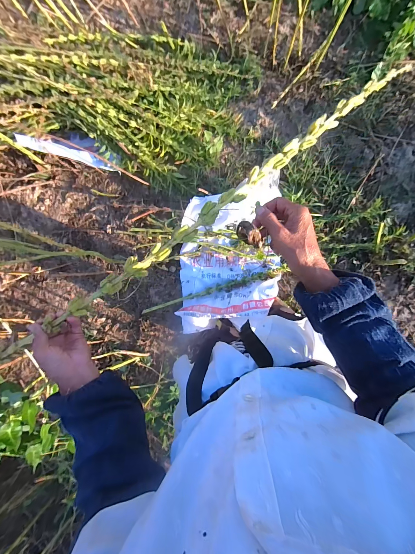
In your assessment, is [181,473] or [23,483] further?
[23,483]

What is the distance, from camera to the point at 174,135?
1174mm

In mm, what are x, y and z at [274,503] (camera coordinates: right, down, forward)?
(47, 160, 170)

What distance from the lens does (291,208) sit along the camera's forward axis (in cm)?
34.3

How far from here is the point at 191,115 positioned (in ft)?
3.854

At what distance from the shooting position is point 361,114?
1.171 m

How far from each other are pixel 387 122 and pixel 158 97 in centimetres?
111.2

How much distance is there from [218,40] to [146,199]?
2.826 feet

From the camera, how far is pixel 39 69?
105.3 centimetres

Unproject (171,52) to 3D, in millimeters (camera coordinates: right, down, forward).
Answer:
(-177, -1098, 1174)

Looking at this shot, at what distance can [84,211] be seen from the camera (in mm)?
1332

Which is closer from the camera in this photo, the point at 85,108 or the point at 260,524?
the point at 260,524

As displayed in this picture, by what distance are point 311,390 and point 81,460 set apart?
1.107 feet

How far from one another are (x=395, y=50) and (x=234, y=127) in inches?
32.21

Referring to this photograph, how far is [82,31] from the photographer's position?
1122 mm

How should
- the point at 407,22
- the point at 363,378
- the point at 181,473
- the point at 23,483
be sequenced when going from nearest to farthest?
the point at 181,473 → the point at 363,378 → the point at 407,22 → the point at 23,483

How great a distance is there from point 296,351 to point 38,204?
1.526 meters

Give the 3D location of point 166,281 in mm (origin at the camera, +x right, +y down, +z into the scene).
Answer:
(-217, 25, 1270)

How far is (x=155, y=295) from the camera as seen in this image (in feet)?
4.190

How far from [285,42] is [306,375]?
1616 millimetres

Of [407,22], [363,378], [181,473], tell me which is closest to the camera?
[181,473]

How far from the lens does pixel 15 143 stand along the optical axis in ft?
3.814

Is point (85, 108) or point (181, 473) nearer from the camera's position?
point (181, 473)
